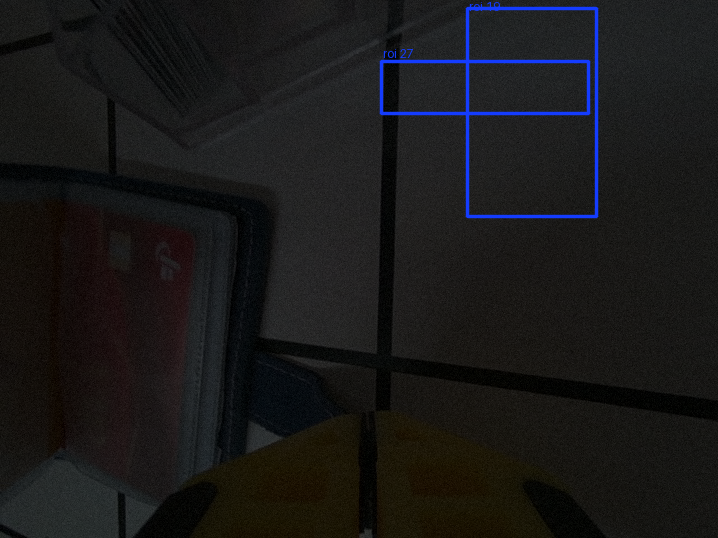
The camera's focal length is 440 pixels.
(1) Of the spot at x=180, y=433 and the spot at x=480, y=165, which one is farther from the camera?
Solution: the spot at x=180, y=433
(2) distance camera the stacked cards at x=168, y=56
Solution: 9.3 centimetres
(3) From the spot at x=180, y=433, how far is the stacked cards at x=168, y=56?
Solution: 10.0 centimetres
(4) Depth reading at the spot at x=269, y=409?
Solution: 12.5 centimetres
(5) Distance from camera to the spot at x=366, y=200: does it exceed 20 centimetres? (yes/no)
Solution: no
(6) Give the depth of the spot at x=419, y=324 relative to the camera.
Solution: 10.6 centimetres
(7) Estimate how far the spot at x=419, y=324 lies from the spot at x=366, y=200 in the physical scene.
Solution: 3.3 centimetres
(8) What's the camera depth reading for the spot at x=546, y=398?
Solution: 9.5 centimetres
